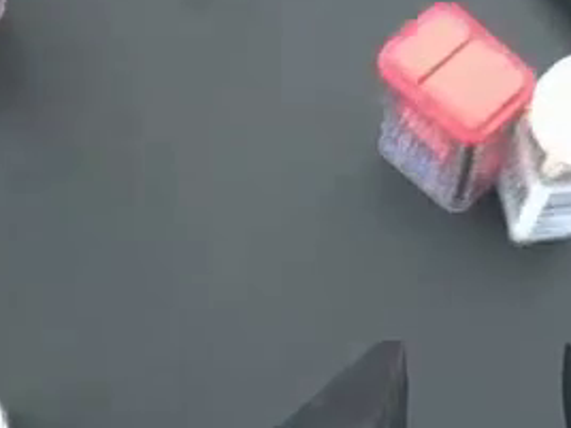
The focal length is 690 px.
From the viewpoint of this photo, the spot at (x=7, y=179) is 41.3 centimeters away.
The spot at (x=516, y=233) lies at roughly 34.4 centimeters from the camera.
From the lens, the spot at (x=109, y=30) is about 44.8 centimeters away.
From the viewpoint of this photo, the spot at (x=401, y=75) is 31.5 centimeters away.
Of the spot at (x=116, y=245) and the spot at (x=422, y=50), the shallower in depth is the spot at (x=422, y=50).
